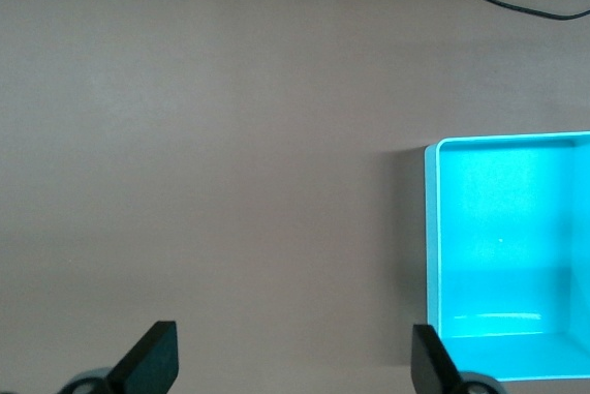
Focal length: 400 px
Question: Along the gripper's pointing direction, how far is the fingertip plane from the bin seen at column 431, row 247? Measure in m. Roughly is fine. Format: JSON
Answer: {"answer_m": 0.40}

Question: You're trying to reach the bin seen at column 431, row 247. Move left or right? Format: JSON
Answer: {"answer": "right"}

